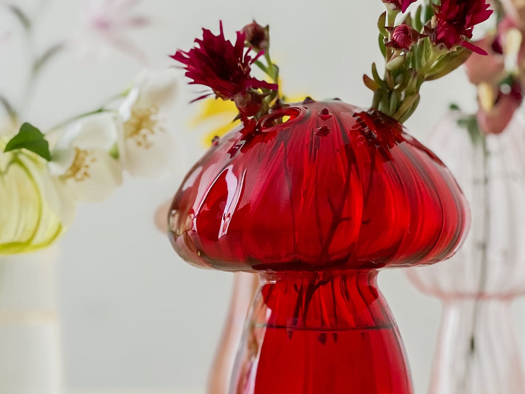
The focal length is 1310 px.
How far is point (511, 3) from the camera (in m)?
0.48
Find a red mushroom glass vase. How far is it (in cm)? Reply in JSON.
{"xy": [318, 292], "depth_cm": 39.4}
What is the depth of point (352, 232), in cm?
37.0
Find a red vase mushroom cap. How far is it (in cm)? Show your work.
Location: (317, 197)
Edges: (173, 200), (460, 192)
Apparent size = √((460 - 173)² + (200 - 192)²) = 287 px
True size ≈ 8.3 cm
Depth = focal length · true size / apparent size = 1310 · 8.3 / 287 = 37.9 cm
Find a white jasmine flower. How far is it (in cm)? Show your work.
Location: (148, 125)
Edges: (144, 175), (153, 72)
Apparent size = √((153 - 144)² + (175 - 72)²) = 103 px
True size ≈ 3.6 cm
Depth = focal length · true size / apparent size = 1310 · 3.6 / 103 = 45.8 cm
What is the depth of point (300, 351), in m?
0.39
